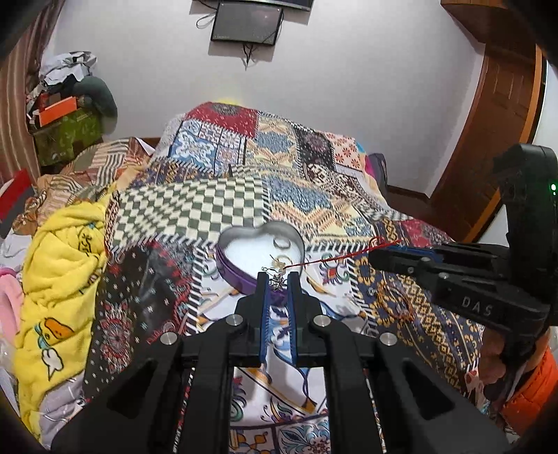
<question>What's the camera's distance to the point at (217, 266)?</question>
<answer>233 millimeters.</answer>
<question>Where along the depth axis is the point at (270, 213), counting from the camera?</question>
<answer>Its depth is about 308 millimeters.</answer>
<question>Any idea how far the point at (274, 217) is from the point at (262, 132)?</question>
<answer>Roughly 487 millimeters in a straight line.</answer>
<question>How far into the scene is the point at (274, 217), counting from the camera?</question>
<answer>Depth: 306 millimeters.</answer>
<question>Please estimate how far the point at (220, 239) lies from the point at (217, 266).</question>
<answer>About 33 millimeters, straight-line.</answer>
